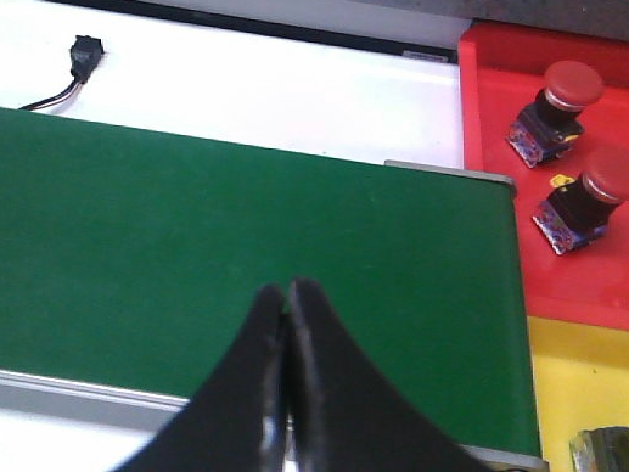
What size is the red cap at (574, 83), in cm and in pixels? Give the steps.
Actual size ≈ 3.4 cm
Endpoints: (562, 61), (586, 105)
Size in the image = √((586 - 562)² + (105 - 61)²) = 50 px
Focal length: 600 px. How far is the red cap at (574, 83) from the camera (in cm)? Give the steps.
Depth = focal length · actual size / size in the image = 600 · 3.4 / 50 = 40.8 cm
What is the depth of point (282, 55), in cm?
50.4
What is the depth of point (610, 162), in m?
0.354
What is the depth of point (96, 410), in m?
0.303
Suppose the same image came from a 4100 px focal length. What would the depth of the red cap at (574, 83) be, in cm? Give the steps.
Depth = focal length · actual size / size in the image = 4100 · 3.4 / 50 = 278.8 cm
